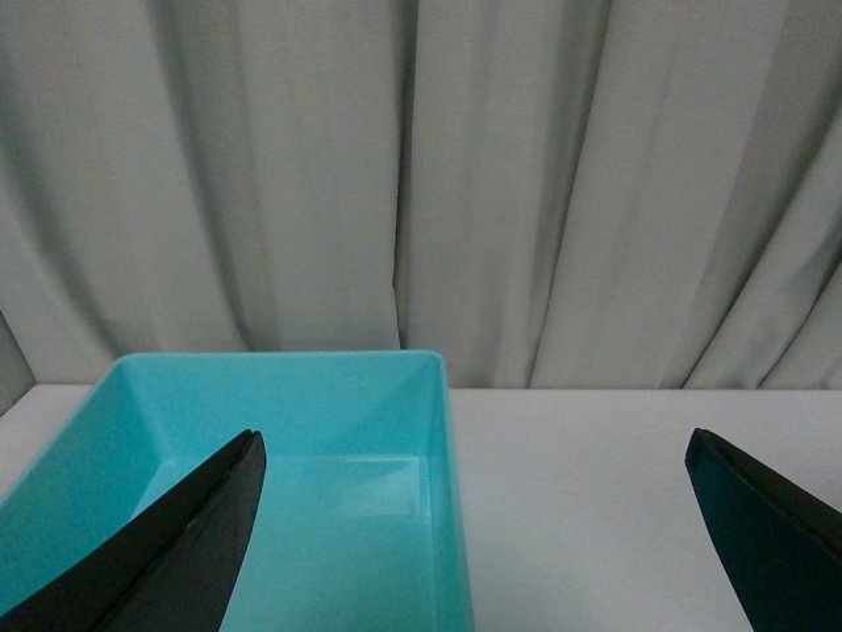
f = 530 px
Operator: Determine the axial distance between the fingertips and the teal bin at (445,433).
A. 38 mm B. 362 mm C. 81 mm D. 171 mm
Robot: D. 171 mm
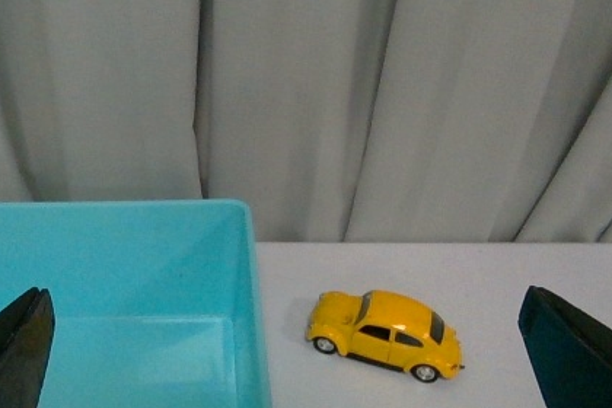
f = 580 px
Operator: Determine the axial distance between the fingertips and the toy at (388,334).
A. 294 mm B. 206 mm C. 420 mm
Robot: B. 206 mm
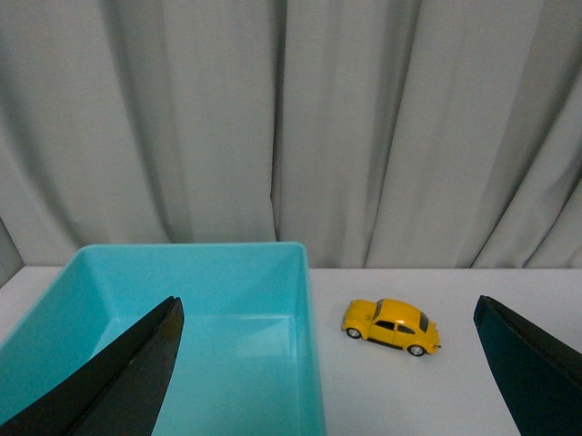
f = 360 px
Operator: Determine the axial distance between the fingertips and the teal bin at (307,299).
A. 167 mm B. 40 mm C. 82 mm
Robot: A. 167 mm
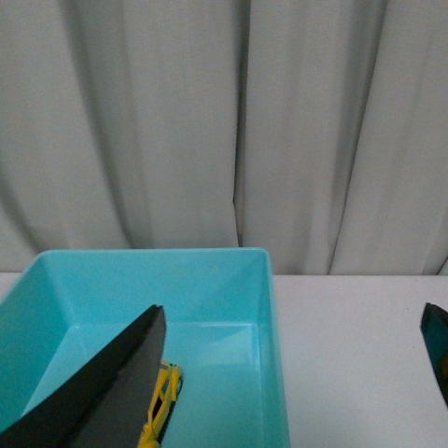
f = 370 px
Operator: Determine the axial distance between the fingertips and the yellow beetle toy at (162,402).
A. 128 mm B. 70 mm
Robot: A. 128 mm
